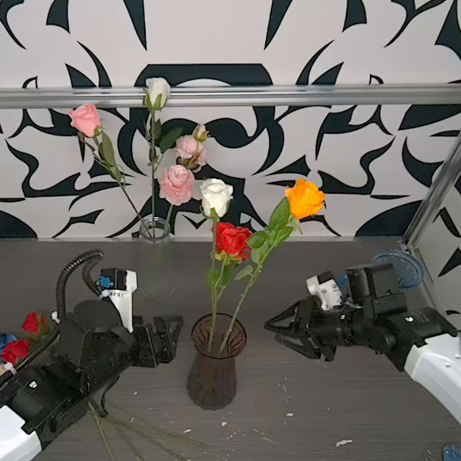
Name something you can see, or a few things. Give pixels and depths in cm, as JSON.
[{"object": "white rose", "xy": [157, 90], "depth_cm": 89.5}, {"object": "pink rose single stem", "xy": [85, 119], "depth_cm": 85.2}, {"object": "dark red glass vase", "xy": [212, 382], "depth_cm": 94.6}, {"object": "clear glass vase", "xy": [157, 272], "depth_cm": 106.2}]
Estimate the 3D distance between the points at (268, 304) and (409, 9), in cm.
61.4
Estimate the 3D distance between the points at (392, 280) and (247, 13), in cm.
57.3
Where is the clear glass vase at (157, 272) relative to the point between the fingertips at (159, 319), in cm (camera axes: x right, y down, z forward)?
-1.9, -8.6, 32.1
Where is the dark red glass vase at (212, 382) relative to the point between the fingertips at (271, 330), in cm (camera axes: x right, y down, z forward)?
-9.4, 12.1, 14.5
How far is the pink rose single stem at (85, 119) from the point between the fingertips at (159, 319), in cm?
40.9
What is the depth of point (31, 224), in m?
1.249
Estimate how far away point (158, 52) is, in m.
0.907
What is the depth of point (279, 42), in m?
0.893
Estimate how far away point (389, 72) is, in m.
0.940
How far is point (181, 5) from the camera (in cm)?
83.9
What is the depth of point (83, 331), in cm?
51.7
